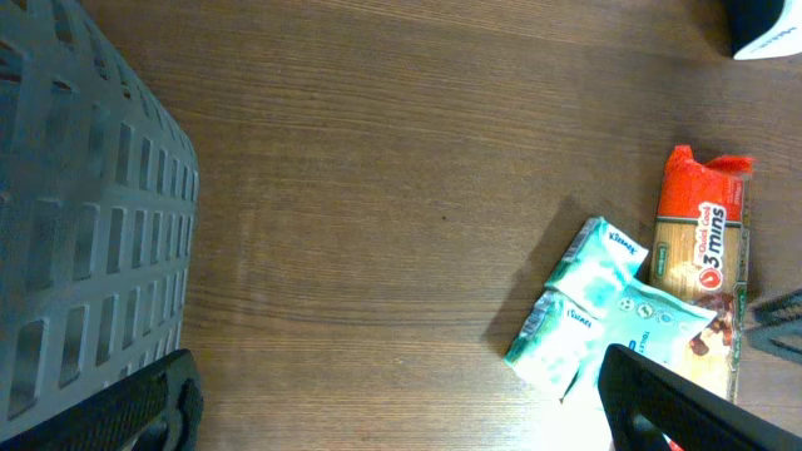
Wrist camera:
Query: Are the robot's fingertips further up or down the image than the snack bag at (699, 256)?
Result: down
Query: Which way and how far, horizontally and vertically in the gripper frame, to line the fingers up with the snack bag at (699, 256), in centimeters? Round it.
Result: right by 26 centimeters, down by 11 centimeters
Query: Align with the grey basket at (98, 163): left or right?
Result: left
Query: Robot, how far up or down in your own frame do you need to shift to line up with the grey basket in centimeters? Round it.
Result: up by 3 centimeters
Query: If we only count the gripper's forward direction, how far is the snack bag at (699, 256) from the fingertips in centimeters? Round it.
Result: 23 centimeters
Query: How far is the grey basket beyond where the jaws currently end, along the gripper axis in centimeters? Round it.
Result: 7 centimeters
